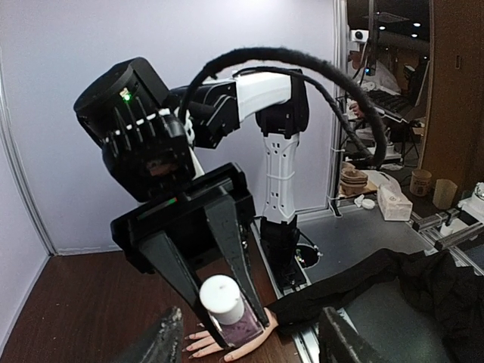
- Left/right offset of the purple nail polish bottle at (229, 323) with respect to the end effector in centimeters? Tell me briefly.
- My estimate is 1.0 cm left.
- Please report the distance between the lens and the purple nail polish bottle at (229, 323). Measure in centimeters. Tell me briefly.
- Somewhere near 11.0 cm.
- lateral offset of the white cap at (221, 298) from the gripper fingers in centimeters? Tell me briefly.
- Something like 1.2 cm left.
